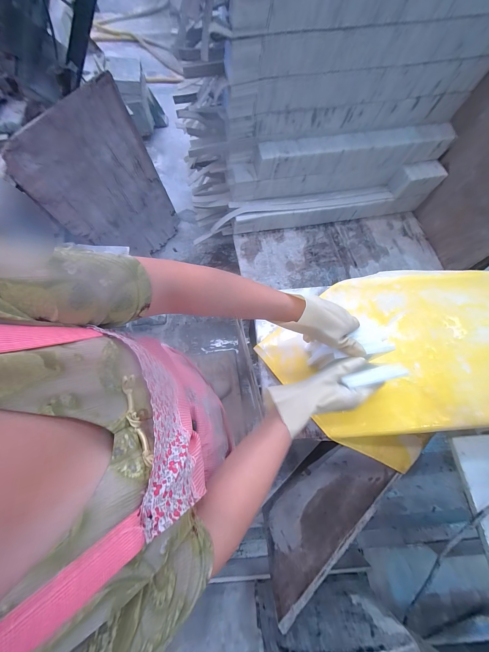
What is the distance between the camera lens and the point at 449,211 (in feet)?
3.81

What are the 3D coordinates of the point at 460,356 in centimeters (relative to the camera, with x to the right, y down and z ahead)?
(43.5, 6.1, 48.0)

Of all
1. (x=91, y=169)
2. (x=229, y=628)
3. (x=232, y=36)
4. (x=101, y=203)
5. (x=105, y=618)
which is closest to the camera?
(x=105, y=618)

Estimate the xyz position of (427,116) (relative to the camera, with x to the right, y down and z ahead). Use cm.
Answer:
(82.6, -94.7, 107.7)

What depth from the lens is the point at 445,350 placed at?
48.8 cm

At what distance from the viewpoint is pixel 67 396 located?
0.550 feet

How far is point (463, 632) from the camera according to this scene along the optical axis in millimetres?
836

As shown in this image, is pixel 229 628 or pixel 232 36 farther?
pixel 232 36

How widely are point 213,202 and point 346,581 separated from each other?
1.53 m

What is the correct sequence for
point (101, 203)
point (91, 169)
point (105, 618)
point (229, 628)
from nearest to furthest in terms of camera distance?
point (105, 618), point (229, 628), point (91, 169), point (101, 203)

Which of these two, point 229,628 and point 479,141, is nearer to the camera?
point 229,628

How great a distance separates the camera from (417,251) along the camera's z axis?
121.3 cm

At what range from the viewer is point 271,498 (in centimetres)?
103.0

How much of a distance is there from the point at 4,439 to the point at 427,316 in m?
0.66

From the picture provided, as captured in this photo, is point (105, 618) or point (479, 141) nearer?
point (105, 618)

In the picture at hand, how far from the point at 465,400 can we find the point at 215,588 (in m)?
0.85

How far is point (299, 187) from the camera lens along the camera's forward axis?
118.9 centimetres

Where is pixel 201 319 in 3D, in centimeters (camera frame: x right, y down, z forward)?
(-24.7, -3.8, 137.2)

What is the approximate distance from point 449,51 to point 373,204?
20.93 inches

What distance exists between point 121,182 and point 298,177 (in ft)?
2.82

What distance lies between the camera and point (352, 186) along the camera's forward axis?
1223 mm

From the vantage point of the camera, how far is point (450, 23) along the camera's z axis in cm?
81.7

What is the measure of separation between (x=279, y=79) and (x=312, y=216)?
21.46 inches
